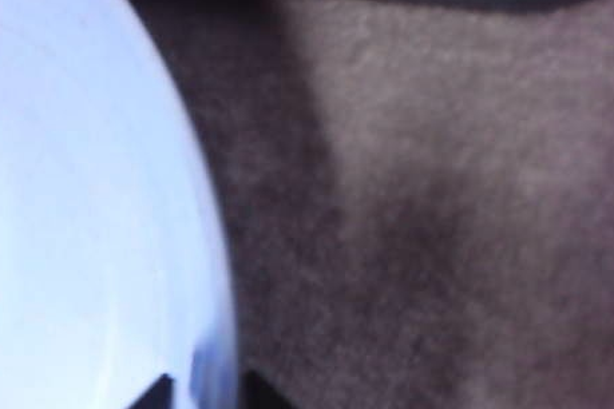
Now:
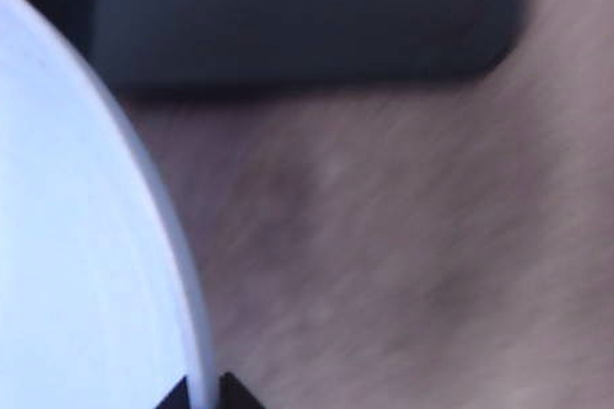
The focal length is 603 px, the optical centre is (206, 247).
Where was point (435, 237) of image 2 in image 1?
[423, 343]
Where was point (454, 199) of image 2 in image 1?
[469, 279]
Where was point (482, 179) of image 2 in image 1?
[533, 251]
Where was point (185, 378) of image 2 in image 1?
on the gripper
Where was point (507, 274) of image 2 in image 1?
out of view
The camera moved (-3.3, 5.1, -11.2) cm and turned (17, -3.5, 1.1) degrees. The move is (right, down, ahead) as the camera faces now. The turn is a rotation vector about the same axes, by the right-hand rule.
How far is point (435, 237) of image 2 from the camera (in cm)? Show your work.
Match in image 1: (423, 343)
Lens distortion: small
Corrected for the turn = (423, 343) rotated by (-17, 3.5, -1.1) degrees = (494, 542)
Shift in y = 542 - 237 = 305 px
Pixels from centre = 542 - 247 = 295 px
Depth = (focal length · move down - pixels from centre · move ahead) / shift = (603 · 5.1 - 295 · (-11.2)) / 305 = (3075.3 - (-3304)) / 305 = 6379.3 / 305 = 20.9 cm
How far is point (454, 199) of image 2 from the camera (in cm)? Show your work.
Match in image 1: (469, 279)
Lens distortion: small
Corrected for the turn = (469, 279) rotated by (-17, 3.5, -1.1) degrees = (535, 465)
Shift in y = 465 - 199 = 266 px
Pixels from centre = 465 - 247 = 218 px
Depth = (focal length · move down - pixels from centre · move ahead) / shift = (603 · 5.1 - 218 · (-11.2)) / 266 = (3075.3 - (-2441.6)) / 266 = 5516.9 / 266 = 20.7 cm
